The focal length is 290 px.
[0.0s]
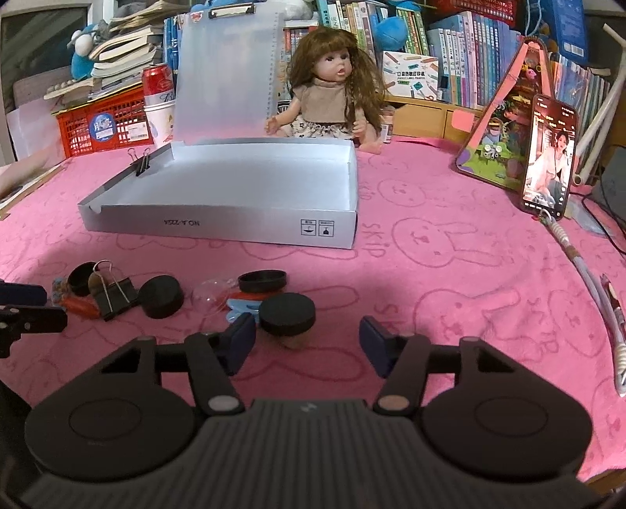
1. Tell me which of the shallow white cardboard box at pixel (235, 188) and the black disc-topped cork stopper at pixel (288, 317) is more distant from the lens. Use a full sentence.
Depth comparison of the shallow white cardboard box at pixel (235, 188) and the black disc-topped cork stopper at pixel (288, 317): the farther is the shallow white cardboard box.
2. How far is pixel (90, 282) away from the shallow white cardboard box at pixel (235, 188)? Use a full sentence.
The real-world distance between pixel (90, 282) and the shallow white cardboard box at pixel (235, 188) is approximately 20.2 cm.
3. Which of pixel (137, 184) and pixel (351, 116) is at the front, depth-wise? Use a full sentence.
Between pixel (137, 184) and pixel (351, 116), the one that comes first in depth is pixel (137, 184).
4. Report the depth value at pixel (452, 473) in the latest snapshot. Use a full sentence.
The scene depth at pixel (452, 473) in the latest snapshot is 3.4 cm.
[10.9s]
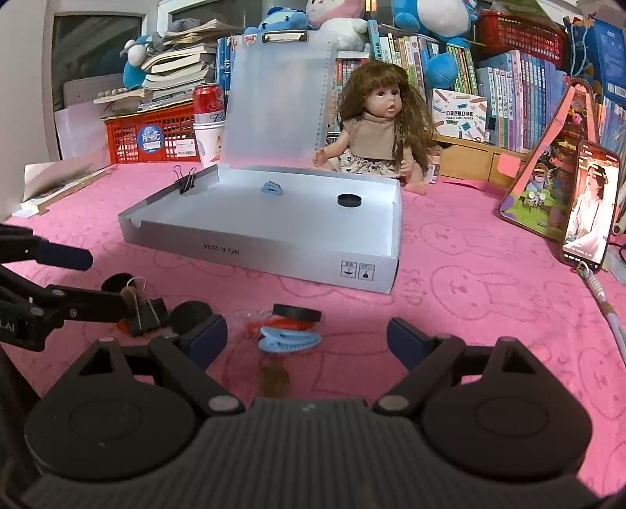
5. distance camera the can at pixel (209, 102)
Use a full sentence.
The camera sees the can at pixel (209, 102) at a depth of 51.3 cm.
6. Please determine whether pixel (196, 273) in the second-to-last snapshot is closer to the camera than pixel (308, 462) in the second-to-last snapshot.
No.
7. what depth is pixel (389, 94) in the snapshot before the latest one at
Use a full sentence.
The camera is separated from pixel (389, 94) in the snapshot before the latest one by 49.8 cm.
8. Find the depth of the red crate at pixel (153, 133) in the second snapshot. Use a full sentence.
Relative to the camera, the red crate at pixel (153, 133) in the second snapshot sits at a depth of 64.4 cm.
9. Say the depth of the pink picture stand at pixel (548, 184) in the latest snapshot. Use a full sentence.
In camera coordinates, the pink picture stand at pixel (548, 184) in the latest snapshot has a depth of 31.6 cm.
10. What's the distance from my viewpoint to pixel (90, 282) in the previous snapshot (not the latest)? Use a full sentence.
Along the camera's viewing axis, pixel (90, 282) in the previous snapshot (not the latest) is 18.0 cm out.
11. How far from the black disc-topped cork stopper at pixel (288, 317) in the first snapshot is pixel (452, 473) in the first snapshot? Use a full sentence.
distance from pixel (452, 473) in the first snapshot to the black disc-topped cork stopper at pixel (288, 317) in the first snapshot is roughly 13.0 cm
